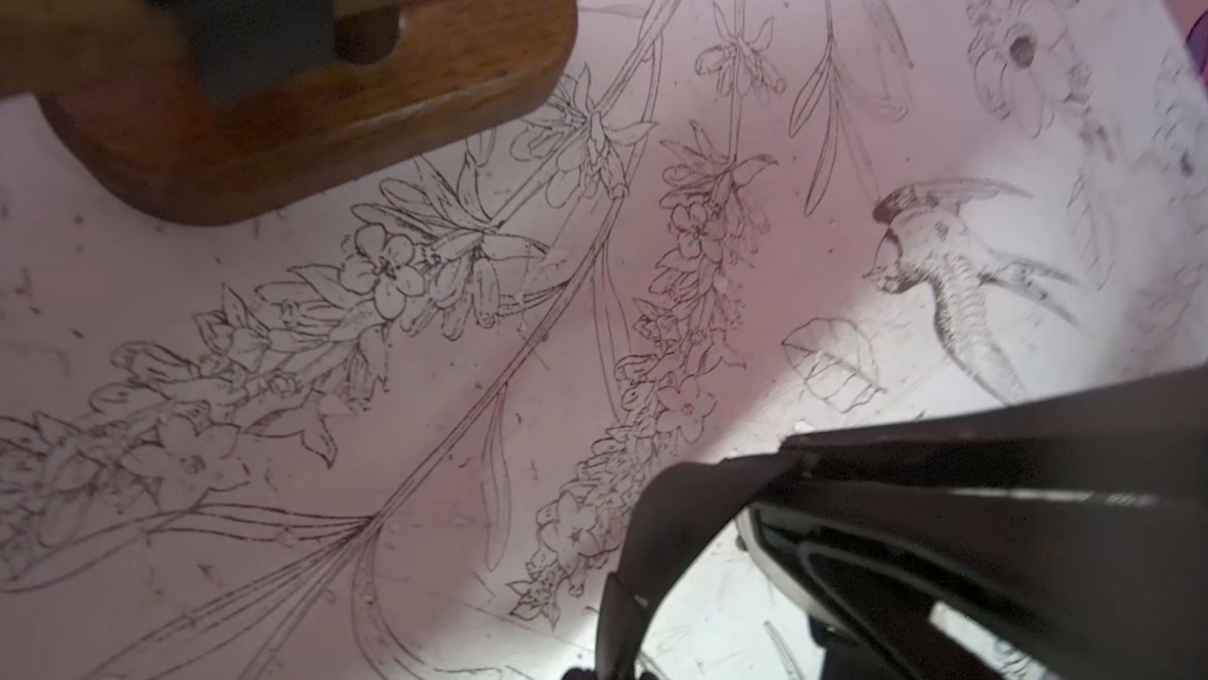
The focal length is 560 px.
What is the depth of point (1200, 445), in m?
0.066
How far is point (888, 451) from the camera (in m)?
0.095
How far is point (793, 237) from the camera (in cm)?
20.8
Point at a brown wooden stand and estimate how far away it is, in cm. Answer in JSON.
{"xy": [200, 164], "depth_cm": 11.9}
